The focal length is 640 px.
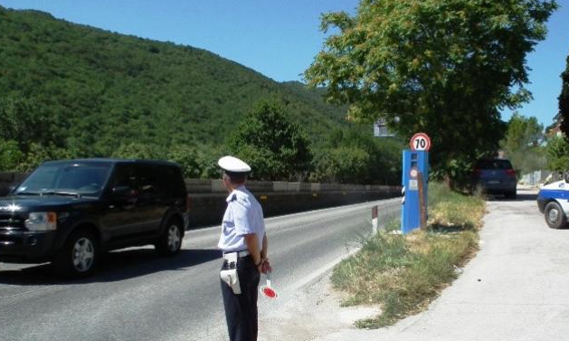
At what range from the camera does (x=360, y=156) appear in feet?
203

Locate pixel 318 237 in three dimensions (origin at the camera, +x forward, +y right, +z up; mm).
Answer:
(15729, 848, -1651)

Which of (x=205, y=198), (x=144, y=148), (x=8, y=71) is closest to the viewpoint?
(x=205, y=198)

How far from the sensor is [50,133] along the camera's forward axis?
146 ft

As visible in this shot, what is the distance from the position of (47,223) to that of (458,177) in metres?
19.7

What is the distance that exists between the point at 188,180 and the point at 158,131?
3893 centimetres

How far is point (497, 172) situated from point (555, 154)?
22926 mm

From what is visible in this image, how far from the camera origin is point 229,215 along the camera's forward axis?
484 cm

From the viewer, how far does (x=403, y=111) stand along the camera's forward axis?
54.6 feet

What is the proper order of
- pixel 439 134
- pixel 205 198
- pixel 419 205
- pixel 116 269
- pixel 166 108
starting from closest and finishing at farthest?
pixel 116 269 → pixel 419 205 → pixel 439 134 → pixel 205 198 → pixel 166 108

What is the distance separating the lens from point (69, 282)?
908cm

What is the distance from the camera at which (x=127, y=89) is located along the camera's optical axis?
67.7m

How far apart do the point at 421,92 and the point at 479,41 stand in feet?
6.20

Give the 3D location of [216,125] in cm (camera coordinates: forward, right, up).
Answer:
(6841, -727, 485)

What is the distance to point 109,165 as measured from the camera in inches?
421

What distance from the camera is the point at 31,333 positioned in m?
6.41

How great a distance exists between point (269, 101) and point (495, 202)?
124 ft

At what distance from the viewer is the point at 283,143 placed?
5705cm

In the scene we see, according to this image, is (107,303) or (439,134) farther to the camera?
(439,134)

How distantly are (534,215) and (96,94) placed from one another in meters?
50.7

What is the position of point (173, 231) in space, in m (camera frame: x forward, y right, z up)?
(12.09, -2.10, -1.15)

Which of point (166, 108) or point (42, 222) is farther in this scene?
point (166, 108)

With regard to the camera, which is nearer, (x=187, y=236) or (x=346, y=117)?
(x=187, y=236)
